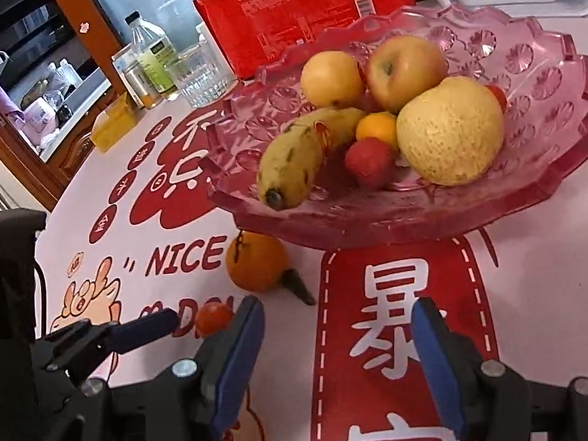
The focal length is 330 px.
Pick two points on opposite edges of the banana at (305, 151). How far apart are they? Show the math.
Actual size ~ 3.1 cm
Opposite edges: (282, 132), (322, 164)
Apparent size = sqrt((322 - 282)**2 + (164 - 132)**2) = 51 px
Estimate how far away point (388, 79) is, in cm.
23.5
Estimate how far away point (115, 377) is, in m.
0.202
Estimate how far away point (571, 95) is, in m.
0.154
